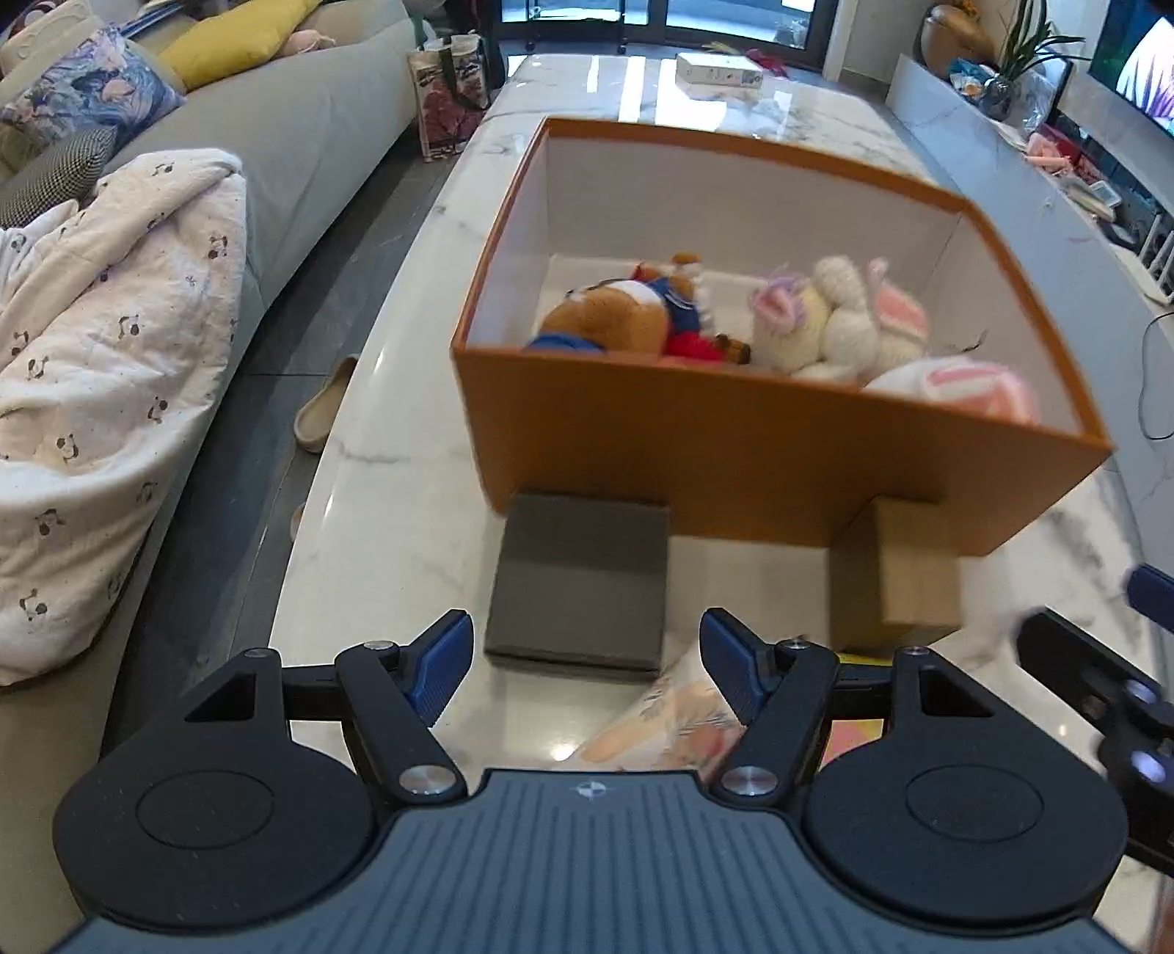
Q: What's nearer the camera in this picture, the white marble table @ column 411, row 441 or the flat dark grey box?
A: the flat dark grey box
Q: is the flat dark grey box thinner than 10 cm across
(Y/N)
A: Y
